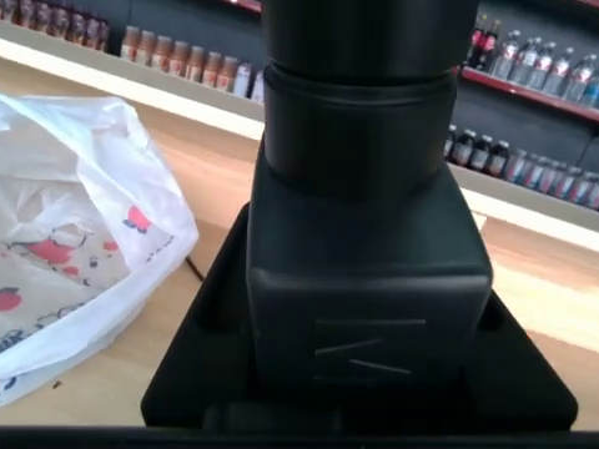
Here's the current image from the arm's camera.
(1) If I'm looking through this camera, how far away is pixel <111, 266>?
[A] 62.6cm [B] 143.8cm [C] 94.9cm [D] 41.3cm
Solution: D
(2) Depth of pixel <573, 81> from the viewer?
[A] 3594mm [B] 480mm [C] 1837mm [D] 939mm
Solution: C
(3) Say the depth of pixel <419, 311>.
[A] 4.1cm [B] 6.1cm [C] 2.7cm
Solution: B
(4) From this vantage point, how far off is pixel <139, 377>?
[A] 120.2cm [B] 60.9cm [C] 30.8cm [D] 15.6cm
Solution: C
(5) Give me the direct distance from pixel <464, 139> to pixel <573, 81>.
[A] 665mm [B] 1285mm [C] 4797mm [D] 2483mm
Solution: A
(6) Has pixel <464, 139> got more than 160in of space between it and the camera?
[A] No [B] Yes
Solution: A
